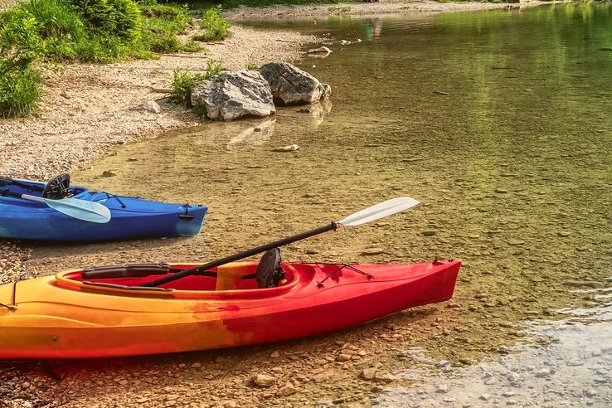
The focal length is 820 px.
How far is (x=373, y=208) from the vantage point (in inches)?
210

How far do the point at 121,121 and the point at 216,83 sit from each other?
67.6 inches

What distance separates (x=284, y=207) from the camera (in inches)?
291

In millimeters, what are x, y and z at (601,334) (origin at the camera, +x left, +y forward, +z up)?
(-1725, 4917, -762)

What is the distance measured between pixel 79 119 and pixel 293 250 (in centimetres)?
553

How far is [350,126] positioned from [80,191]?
5.09m

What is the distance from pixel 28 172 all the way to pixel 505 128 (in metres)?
6.04

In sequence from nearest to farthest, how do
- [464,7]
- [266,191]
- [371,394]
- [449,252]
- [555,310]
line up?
1. [371,394]
2. [555,310]
3. [449,252]
4. [266,191]
5. [464,7]

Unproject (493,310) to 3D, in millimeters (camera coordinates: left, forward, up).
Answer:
(-1188, 5289, -675)

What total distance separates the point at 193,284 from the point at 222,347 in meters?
0.50

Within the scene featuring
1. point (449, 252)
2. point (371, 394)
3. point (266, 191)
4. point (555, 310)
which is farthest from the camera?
point (266, 191)

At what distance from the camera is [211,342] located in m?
4.58

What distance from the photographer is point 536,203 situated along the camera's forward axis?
748cm

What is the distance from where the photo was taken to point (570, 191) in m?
7.86

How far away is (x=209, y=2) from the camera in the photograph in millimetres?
33812

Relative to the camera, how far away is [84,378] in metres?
4.47

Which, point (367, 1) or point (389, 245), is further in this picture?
point (367, 1)

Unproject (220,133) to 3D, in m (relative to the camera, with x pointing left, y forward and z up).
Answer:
(1.14, 10.74, 0.93)

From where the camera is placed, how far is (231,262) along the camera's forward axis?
17.4ft

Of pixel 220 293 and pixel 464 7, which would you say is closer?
pixel 220 293

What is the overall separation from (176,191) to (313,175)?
1471 mm

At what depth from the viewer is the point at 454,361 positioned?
4643 millimetres

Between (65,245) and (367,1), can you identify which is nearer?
(65,245)
